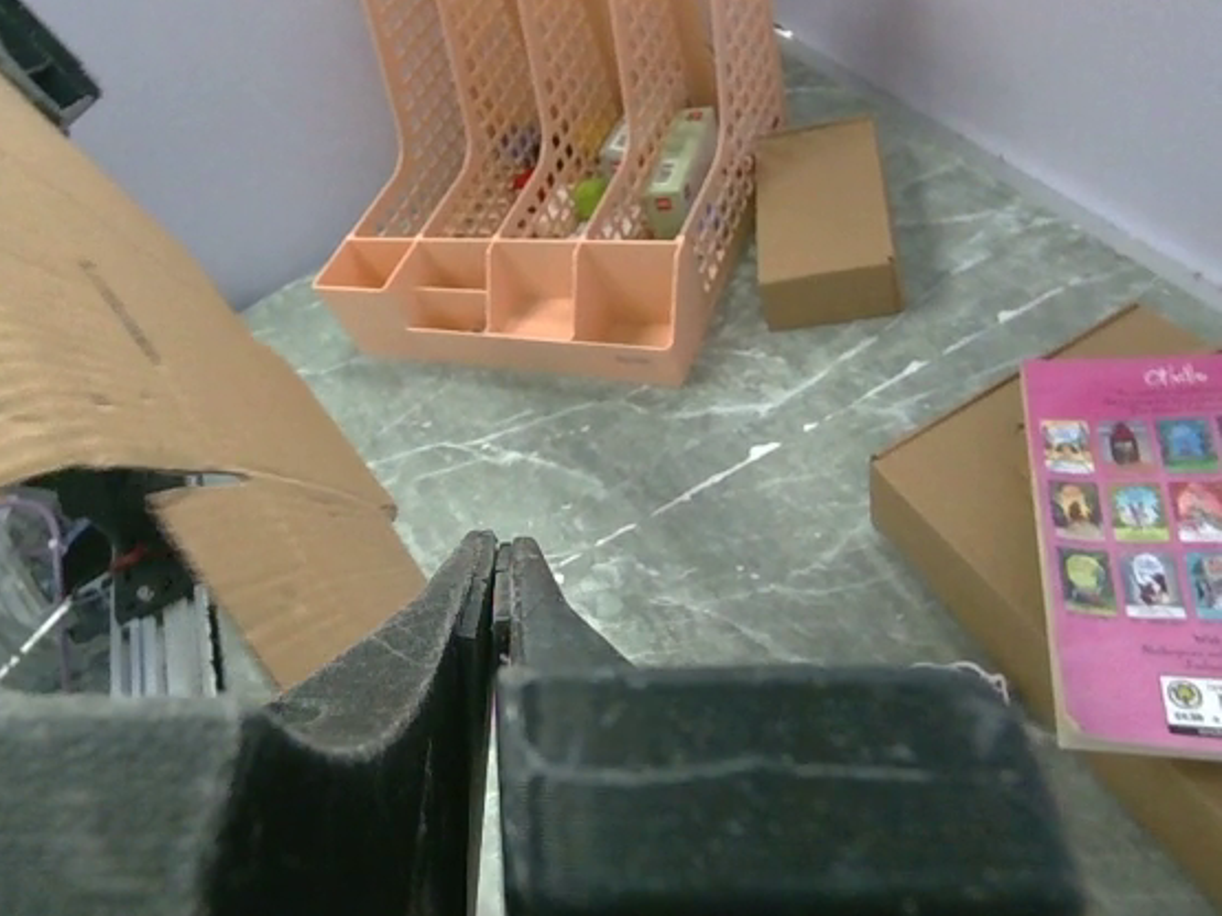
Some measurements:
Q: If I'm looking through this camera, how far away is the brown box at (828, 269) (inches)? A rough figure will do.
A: About 24 inches from the camera.
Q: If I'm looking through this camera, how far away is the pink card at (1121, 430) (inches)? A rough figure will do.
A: About 16 inches from the camera.
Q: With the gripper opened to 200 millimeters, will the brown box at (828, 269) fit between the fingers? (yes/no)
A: yes
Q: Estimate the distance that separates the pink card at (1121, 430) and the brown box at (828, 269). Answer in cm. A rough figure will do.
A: Around 24 centimeters, point to point.
